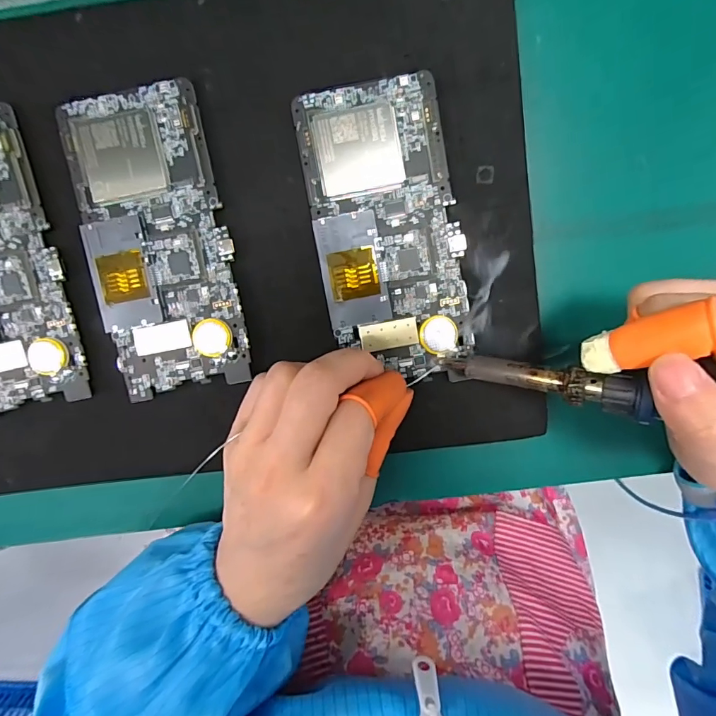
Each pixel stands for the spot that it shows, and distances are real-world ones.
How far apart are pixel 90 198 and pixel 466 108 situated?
19.6 centimetres

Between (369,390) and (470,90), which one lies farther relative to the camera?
(470,90)

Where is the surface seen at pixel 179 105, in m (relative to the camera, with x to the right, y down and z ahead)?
(-0.089, -0.125, 0.206)

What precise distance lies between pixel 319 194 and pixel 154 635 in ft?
0.730

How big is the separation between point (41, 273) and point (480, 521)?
332mm

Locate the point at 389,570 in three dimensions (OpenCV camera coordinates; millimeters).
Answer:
(21, 142, 289)

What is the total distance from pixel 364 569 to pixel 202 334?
0.633 ft

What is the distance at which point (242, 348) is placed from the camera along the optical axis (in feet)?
0.743

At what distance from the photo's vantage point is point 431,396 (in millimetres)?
239

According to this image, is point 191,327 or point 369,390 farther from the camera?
point 191,327

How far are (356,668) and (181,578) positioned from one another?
0.118m

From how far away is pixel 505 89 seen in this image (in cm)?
21.0

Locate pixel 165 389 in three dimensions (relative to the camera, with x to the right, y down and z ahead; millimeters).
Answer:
(-105, 17, 230)

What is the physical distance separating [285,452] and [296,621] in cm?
12.9

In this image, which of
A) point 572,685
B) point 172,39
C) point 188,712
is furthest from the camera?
point 572,685

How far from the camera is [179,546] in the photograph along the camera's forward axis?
0.217m

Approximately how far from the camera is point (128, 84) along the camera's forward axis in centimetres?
20.6

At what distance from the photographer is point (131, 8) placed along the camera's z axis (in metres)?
0.201

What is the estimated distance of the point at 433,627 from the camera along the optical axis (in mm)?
274

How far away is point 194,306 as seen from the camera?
223 millimetres

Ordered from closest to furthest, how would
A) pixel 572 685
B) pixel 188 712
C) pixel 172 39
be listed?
pixel 188 712 → pixel 172 39 → pixel 572 685

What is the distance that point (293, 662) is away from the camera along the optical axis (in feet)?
0.754

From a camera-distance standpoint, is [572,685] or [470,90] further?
[572,685]
